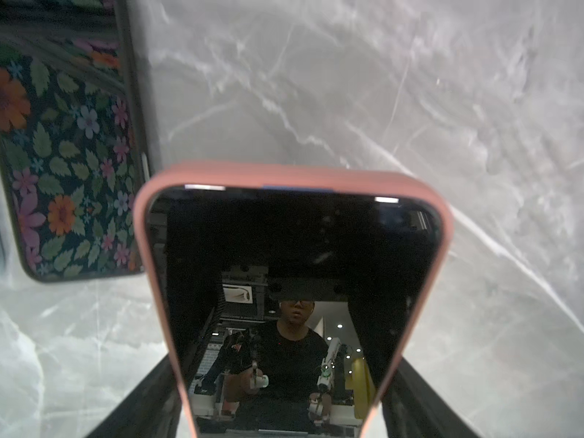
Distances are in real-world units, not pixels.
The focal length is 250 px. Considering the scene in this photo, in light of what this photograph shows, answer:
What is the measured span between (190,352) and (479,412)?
198mm

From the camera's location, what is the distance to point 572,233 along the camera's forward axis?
15.6 centimetres

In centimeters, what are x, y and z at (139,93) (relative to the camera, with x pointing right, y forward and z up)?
(-8.3, 13.1, 6.4)

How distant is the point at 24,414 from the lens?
5.71 inches

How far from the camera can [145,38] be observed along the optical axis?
129 mm

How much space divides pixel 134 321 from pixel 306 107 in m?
0.156

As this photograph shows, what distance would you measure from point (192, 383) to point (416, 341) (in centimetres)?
13.8

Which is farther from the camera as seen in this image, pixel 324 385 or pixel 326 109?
pixel 326 109

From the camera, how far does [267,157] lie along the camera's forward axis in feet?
0.456

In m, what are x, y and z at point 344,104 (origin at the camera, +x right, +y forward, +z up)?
(0.029, 0.139, 0.060)

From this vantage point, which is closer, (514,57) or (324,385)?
(324,385)

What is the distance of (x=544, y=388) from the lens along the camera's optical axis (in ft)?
0.545

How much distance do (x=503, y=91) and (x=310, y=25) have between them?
11.6cm

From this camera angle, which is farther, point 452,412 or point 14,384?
point 14,384

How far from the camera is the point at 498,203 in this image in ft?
0.495

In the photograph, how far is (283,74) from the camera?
13.5 centimetres

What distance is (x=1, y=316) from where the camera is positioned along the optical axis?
5.43 inches
